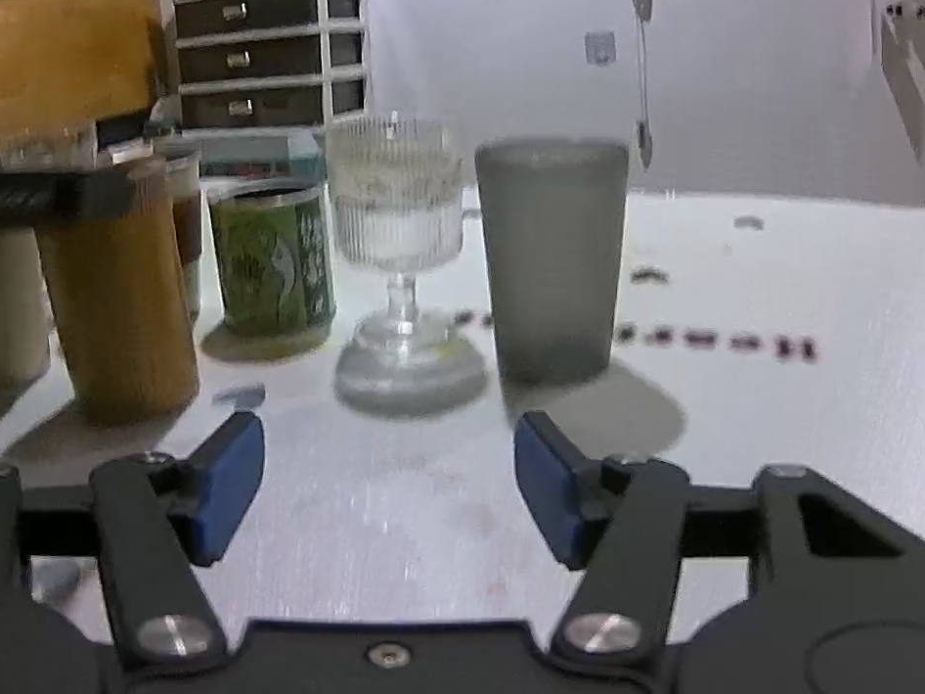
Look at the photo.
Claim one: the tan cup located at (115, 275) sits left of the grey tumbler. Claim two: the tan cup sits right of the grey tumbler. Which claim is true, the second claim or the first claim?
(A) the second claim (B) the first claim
B
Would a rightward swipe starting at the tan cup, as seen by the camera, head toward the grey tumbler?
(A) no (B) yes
B
